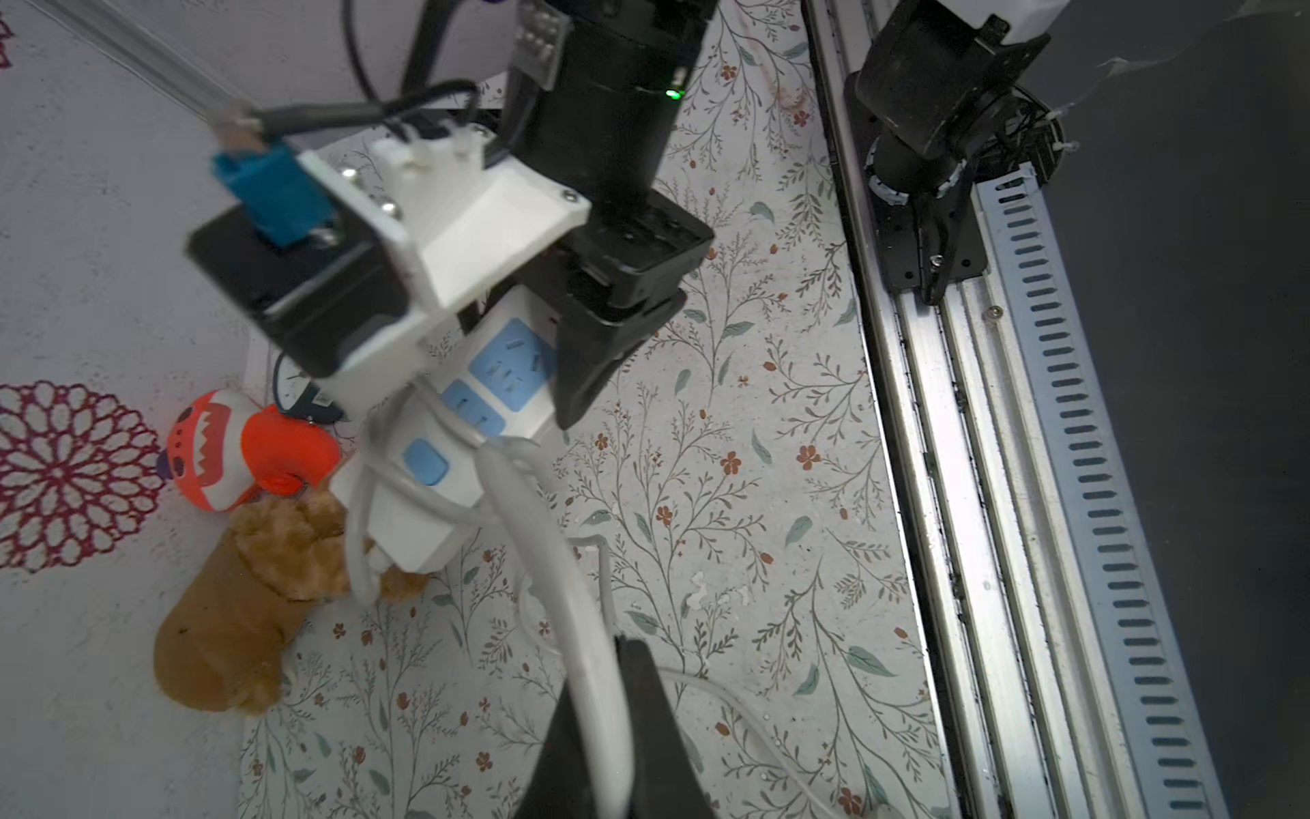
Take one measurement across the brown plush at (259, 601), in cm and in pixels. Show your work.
True span ≈ 10.6 cm
Edges: (203, 566), (300, 627)
Apparent span = √((300 − 203)² + (627 − 566)²) = 115 px
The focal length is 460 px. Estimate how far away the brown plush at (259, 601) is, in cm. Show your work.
Distance = focal length × true span ÷ apparent span = 460 × 10.6 ÷ 115 = 42.4 cm
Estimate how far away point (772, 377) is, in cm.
40.6
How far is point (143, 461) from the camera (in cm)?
50.1
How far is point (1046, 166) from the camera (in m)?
0.366
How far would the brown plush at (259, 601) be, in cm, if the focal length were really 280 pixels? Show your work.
Distance = focal length × true span ÷ apparent span = 280 × 10.6 ÷ 115 = 25.8 cm
